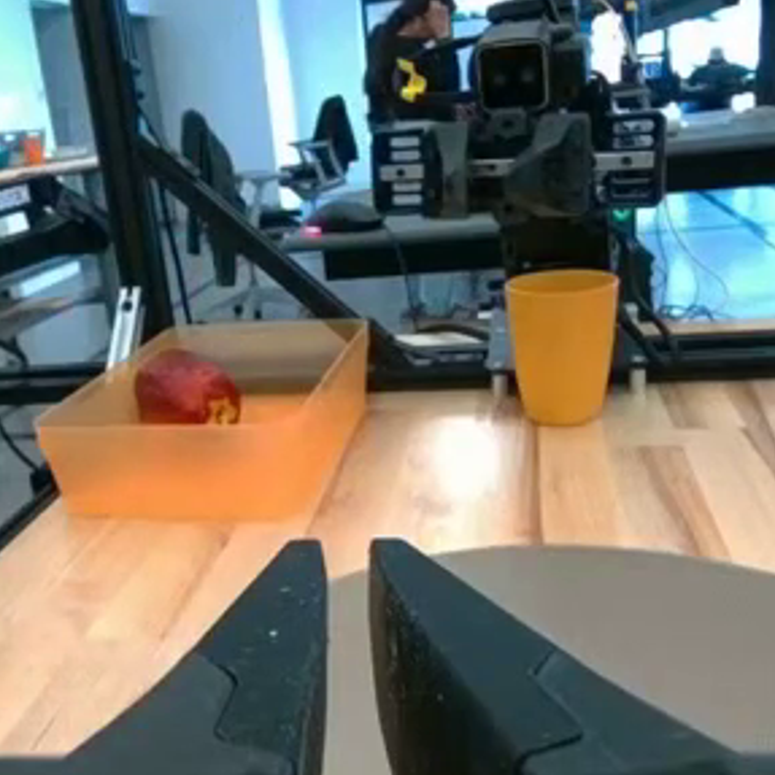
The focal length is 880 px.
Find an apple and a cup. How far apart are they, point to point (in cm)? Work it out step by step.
Apple: pixel (190, 390), depth ≈ 66.2 cm
Cup: pixel (563, 344), depth ≈ 62.0 cm
Gap across the image ≈ 26.9 cm
Depth gap = 66.2 - 62.0 = 4.2 cm
Total distance = √(gap across the image² + depth gap²) = √(26.9² + 4.2²) = 27.2 cm
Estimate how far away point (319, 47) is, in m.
5.179
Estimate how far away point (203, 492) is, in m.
0.566
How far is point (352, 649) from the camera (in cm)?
41.5
